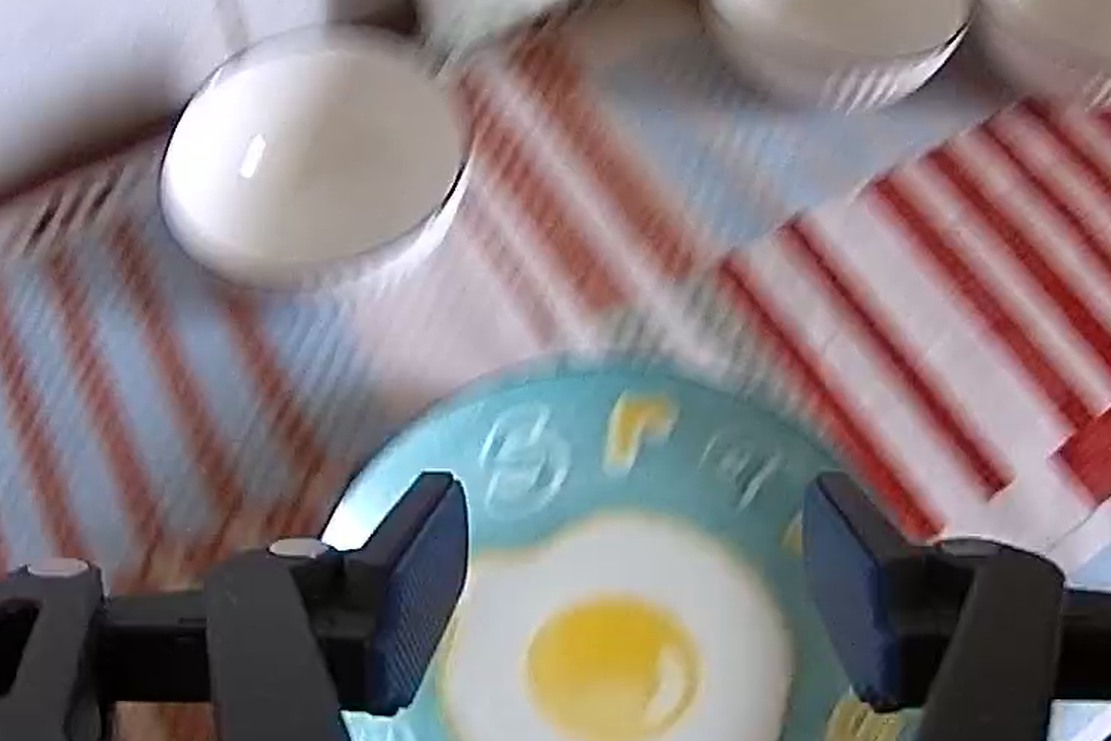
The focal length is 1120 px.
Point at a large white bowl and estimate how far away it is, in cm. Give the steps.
Position in the image: (317, 162)
Edge pixels: (163, 205), (461, 113)
Size in pixels = √((461 − 163)² + (205 − 113)²) = 312 px
Real size ≈ 12.2 cm
Distance = focal length × real size / size in pixels = 1120 × 12.2 / 312 = 43.8 cm
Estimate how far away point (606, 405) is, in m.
0.380
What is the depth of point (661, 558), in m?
0.366
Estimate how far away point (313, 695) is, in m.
0.076
